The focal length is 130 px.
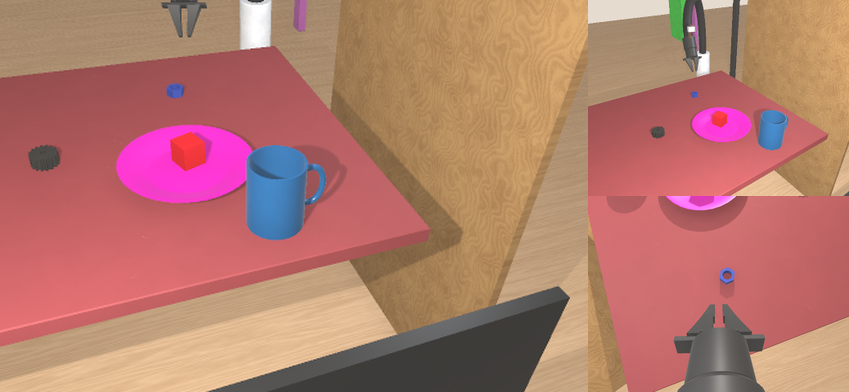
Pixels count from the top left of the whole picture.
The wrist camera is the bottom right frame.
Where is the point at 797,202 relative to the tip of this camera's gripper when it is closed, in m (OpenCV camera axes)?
(0.202, -0.255, 0.129)

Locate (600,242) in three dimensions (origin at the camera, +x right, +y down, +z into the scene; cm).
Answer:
(-30.9, -13.7, 33.0)

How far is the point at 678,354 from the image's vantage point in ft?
0.915

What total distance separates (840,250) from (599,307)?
775 millimetres

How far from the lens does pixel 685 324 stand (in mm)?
288

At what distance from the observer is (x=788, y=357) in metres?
0.829

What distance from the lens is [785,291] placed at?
0.950ft

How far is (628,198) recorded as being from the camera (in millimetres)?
347

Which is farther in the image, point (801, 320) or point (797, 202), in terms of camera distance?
point (797, 202)

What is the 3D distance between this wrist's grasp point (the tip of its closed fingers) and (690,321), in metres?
0.123

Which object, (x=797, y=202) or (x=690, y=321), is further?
(x=797, y=202)

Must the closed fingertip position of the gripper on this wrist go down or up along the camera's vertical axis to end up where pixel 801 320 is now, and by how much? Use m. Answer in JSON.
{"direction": "down", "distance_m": 0.038}

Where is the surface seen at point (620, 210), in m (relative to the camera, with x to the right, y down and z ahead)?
(-0.266, -0.227, 0.342)

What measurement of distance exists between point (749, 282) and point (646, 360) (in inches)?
11.47

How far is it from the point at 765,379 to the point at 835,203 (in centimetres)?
92.8

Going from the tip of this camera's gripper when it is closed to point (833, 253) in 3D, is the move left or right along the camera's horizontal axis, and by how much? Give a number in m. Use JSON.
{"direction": "right", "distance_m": 0.272}

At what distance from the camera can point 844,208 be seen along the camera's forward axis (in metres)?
0.315

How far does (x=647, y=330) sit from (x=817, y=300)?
1.291ft

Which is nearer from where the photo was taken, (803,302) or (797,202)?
(803,302)

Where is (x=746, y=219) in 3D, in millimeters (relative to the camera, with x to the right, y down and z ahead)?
(72, -189, 322)

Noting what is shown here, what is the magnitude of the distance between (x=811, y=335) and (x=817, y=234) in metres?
0.780

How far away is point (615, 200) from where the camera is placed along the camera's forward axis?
0.348 m

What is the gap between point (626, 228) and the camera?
1.092 feet

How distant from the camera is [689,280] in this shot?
0.304 m

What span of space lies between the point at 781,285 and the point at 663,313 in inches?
11.19
